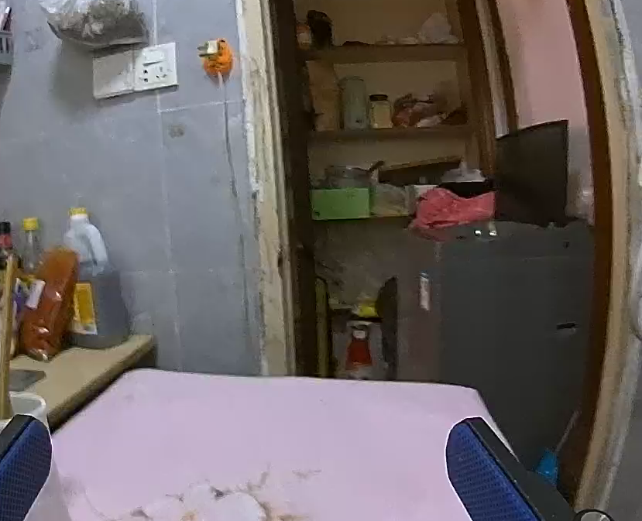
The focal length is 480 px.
Q: Pick the farther one: the point at (233, 356) or the point at (391, 320).
A: the point at (391, 320)
Q: Is the point at (90, 480) set back farther from the camera than the point at (465, 313)? Answer yes or no.
A: no
Q: Tell me how far into the scene the point at (478, 20) sits, measured from the camera.
A: 188.2 centimeters
Q: Could you work out the distance between the point at (90, 480) and the point at (478, 20)?
A: 220.1 centimeters
Q: Estimate the distance between the camera and the point at (351, 159).
A: 209.9 centimeters
